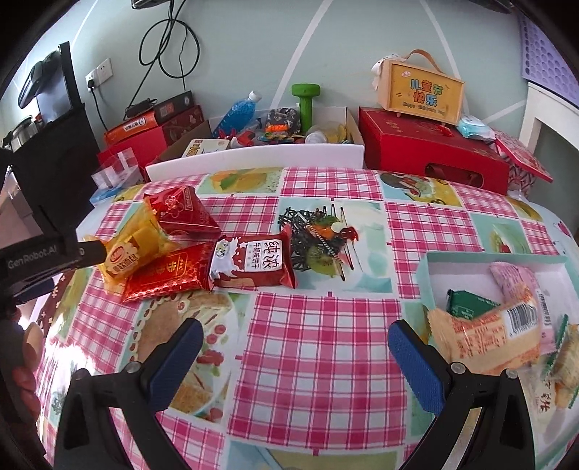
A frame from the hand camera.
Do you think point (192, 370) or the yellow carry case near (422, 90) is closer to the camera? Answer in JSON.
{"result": "point (192, 370)"}

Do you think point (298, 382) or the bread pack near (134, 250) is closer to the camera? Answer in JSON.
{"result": "point (298, 382)"}

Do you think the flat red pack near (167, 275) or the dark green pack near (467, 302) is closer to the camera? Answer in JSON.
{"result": "dark green pack"}

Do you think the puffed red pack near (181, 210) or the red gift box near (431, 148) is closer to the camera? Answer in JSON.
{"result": "puffed red pack"}

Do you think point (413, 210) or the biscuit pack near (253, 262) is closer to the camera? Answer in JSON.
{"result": "biscuit pack near (253, 262)"}

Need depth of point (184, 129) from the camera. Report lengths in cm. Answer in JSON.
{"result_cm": 48.2}

